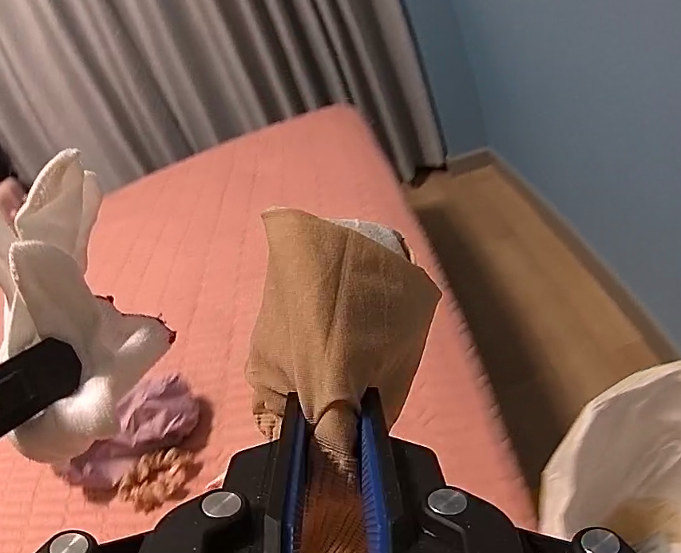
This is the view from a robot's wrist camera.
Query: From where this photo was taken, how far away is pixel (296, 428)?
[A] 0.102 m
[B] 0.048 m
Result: A
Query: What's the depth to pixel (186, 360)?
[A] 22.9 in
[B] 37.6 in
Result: A
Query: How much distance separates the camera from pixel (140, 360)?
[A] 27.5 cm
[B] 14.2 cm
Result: B
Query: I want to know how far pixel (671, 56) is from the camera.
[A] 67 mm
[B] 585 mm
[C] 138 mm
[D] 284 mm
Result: B
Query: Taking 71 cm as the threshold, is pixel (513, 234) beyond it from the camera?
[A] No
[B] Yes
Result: B
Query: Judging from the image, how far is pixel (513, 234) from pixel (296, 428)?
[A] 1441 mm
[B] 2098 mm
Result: A
